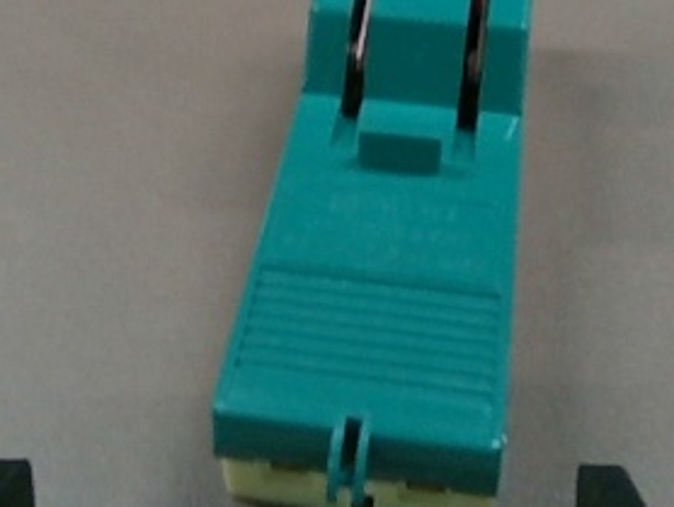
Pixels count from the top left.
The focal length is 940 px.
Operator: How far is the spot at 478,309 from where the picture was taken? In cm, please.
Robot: 14.9cm
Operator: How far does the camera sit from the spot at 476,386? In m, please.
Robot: 0.141m
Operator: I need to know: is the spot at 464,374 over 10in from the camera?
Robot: no
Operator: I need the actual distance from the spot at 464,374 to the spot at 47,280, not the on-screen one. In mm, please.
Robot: 92mm
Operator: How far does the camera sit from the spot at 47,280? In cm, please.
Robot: 19.2cm
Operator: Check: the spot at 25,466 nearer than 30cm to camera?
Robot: yes
